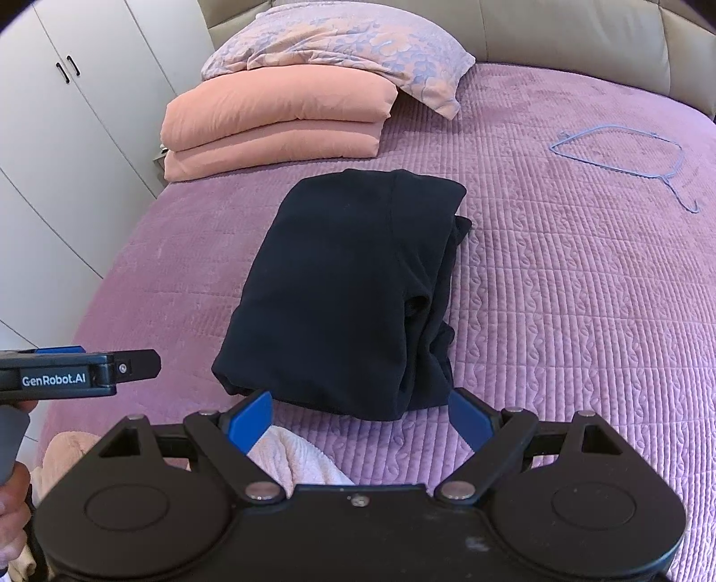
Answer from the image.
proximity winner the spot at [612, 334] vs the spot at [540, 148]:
The spot at [612, 334]
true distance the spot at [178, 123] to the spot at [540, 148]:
69.3 cm
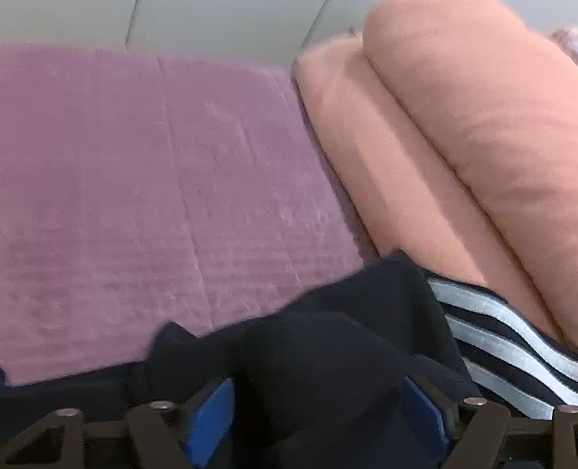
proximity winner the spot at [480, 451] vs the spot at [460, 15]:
The spot at [480, 451]
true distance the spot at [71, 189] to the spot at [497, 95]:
26.4 cm
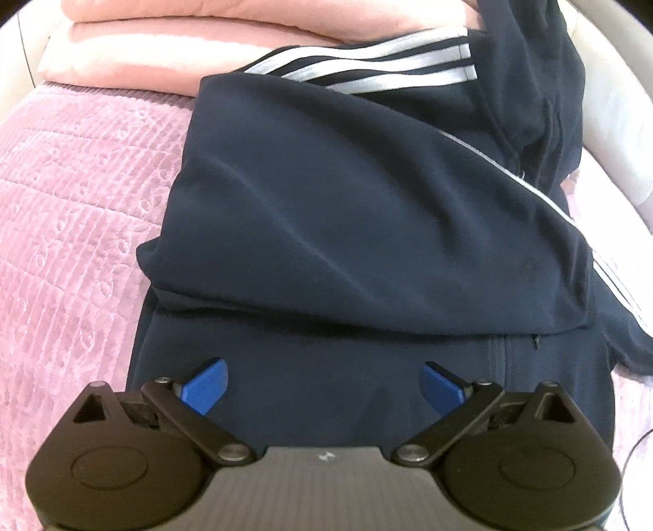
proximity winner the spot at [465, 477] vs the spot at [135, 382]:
The spot at [465, 477]
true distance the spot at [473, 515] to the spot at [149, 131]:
30.2 cm
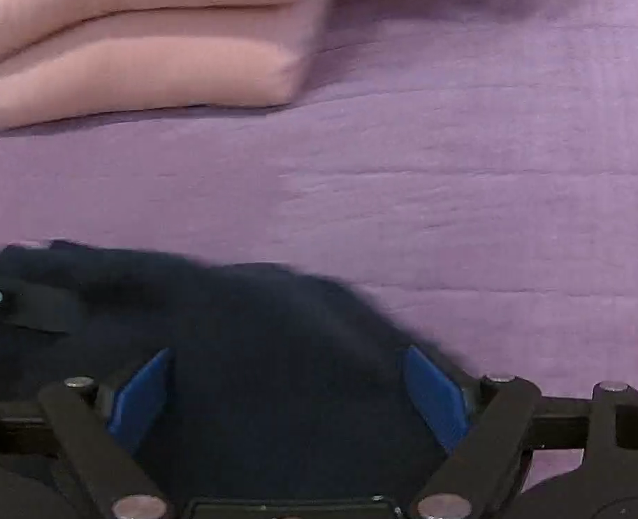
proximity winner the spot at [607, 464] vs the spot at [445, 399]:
The spot at [607, 464]
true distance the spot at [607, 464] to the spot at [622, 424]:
2.3 cm
